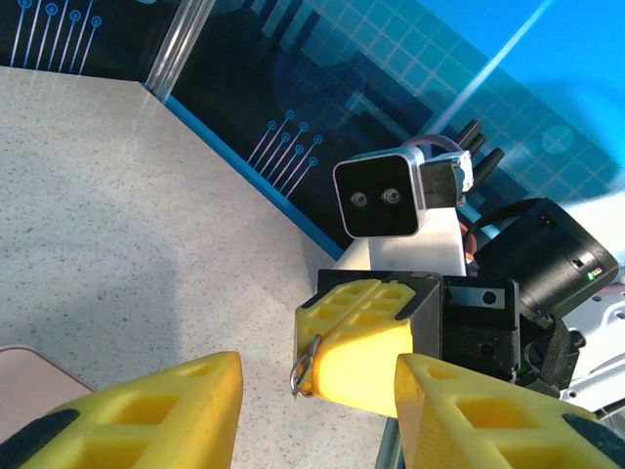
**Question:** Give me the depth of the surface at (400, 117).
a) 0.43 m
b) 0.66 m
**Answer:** b

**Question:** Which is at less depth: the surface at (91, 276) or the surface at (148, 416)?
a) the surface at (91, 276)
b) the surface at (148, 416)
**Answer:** b

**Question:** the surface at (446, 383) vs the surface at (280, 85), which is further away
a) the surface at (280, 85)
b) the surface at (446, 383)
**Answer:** a

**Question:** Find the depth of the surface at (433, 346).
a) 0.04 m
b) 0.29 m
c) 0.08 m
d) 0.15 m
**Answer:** d

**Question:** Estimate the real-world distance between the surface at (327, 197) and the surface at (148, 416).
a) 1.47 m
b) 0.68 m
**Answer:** b

